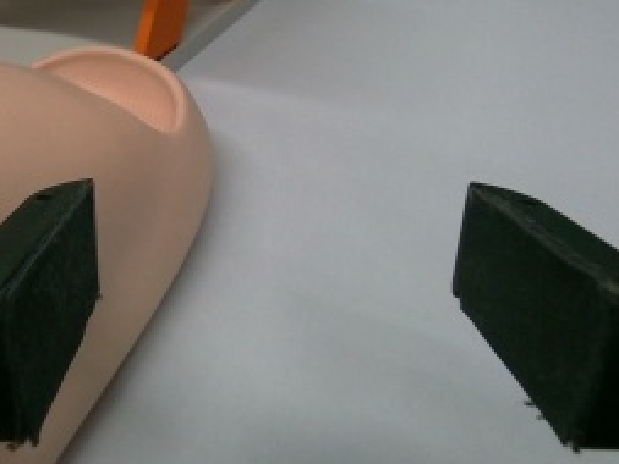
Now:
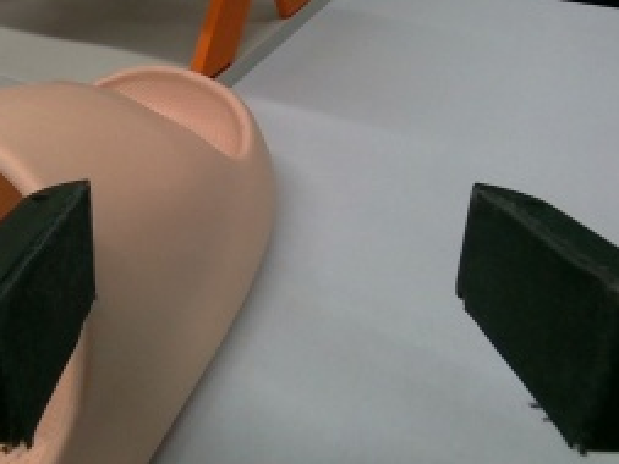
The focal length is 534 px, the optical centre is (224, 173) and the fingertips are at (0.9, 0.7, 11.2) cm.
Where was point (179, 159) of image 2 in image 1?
[110, 136]
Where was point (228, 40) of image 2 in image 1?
[173, 21]
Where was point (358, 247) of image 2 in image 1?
[302, 222]
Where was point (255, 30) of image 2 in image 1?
[203, 12]
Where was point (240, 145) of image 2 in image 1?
[174, 121]
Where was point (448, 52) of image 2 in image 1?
[399, 28]
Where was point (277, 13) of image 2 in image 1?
out of view
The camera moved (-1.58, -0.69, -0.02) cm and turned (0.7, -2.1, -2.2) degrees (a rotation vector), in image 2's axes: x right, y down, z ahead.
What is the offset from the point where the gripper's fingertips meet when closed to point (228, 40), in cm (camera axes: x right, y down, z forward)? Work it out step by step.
Match in image 1: (173, 21)
Lens distortion: small
With the camera's turn undone = (173, 21) rotated by (-0.7, 2.1, 2.2) degrees = (199, 27)
Disparity in x = 199 - 228 = -29 px
Pixels from centre = 199 - 224 = -25 px
Depth = (focal length · move right - pixels from centre · move ahead) / disparity = (534 · (-1.58) - (-25) · (-0.02)) / (-29) = (-843.72 - 0.5) / (-29) = -844.22 / (-29) = 29.1 cm
Right of the camera = (x - centre x) · depth / focal length = (228 - 224) · 29.1 / 534 = 0.2 cm
Down from the camera = (y - centre y) · depth / focal length = (40 - 173) · 29.1 / 534 = -7.2 cm
From the fingertips = (right, down, depth) - fingertips = (0.2, -7.2, 29.1) - (0.9, 0.7, 11.2) = (-0.7, -7.9, 17.9) cm
Between the fingers? no
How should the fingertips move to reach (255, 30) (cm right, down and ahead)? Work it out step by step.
Match in image 1: (203, 12)
Lens distortion: small
With the camera's turn undone = (203, 12) rotated by (-0.7, 2.1, 2.2) degrees = (229, 19)
Disparity in x = 229 - 255 = -26 px
Pixels from centre = 229 - 224 = 5 px
Depth = (focal length · move right - pixels from centre · move ahead) / disparity = (534 · (-1.58) - 5 · (-0.02)) / (-26) = (-843.72 - (-0.1)) / (-26) = -843.62 / (-26) = 32.4 cm
Right of the camera = (x - centre x) · depth / focal length = (255 - 224) · 32.4 / 534 = 1.9 cm
Down from the camera = (y - centre y) · depth / focal length = (30 - 173) · 32.4 / 534 = -8.7 cm
From the fingertips = (right, down, depth) - fingertips = (1.9, -8.7, 32.4) - (0.9, 0.7, 11.2) = (1.0, -9.4, 21.2) cm
Between the fingers? no
